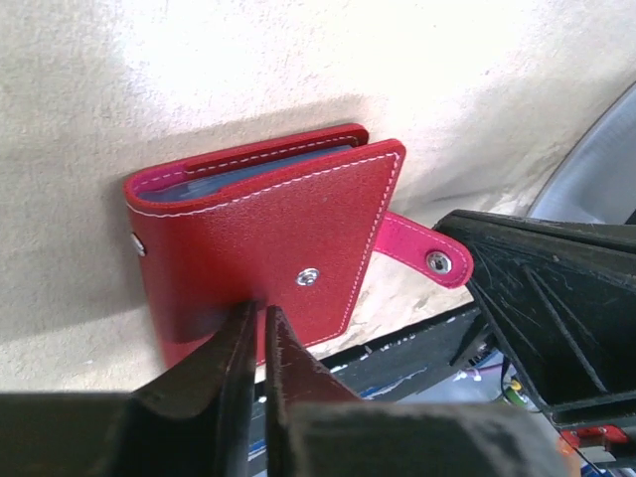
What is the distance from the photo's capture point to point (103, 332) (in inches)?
5.16

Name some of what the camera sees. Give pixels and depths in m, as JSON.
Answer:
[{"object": "table", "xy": [6, 119], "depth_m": 0.077}]

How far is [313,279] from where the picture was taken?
15.0 centimetres

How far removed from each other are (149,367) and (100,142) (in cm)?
9.9

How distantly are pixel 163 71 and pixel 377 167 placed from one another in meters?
0.06

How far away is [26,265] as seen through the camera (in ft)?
0.33

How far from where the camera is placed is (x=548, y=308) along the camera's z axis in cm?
15.9

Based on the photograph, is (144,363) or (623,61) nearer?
(144,363)

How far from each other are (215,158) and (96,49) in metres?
0.04

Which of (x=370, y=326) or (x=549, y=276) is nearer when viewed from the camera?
(x=549, y=276)

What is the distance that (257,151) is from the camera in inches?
4.51

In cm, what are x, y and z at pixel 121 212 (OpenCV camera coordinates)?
(-5.0, -0.7, 10.6)

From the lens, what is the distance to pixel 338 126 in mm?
128

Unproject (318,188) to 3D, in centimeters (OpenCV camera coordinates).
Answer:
(0.0, -1.4, 11.8)

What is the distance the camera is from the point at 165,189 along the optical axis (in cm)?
10.3

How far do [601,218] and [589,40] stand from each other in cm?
16.3

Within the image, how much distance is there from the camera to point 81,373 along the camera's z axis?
0.14 meters
